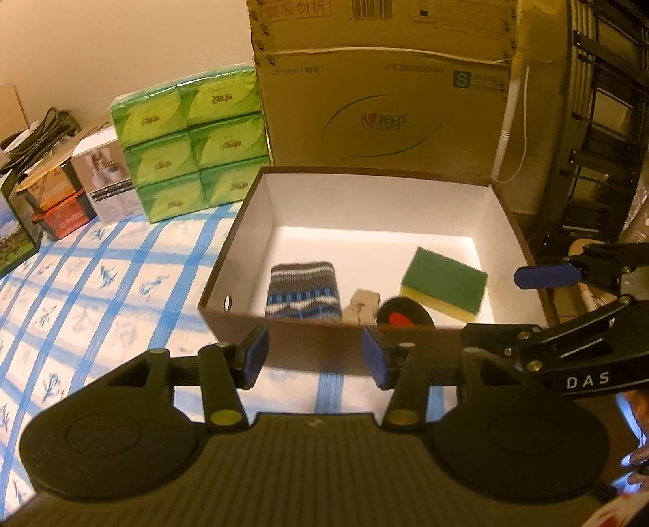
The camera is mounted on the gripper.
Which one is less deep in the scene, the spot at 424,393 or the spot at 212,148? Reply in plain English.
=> The spot at 424,393 sits closer.
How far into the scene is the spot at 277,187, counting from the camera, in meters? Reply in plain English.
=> Approximately 0.437 m.
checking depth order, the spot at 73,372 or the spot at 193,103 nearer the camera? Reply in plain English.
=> Looks like the spot at 73,372.
